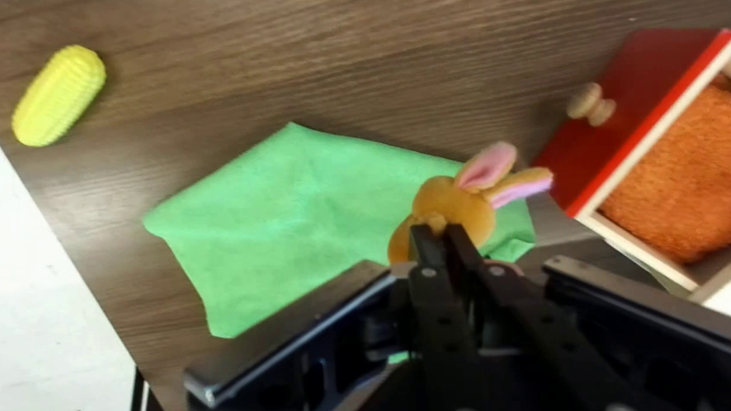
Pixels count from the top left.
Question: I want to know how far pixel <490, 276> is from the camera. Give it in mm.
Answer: 124 mm.

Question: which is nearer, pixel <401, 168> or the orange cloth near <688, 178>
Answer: Closer: the orange cloth near <688, 178>

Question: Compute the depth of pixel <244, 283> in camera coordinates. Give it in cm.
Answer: Approximately 39.3 cm.

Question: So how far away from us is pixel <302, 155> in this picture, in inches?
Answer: 13.1 in.

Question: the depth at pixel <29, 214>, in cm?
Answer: Somewhere near 121.3 cm.

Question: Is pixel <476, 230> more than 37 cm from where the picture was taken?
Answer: No

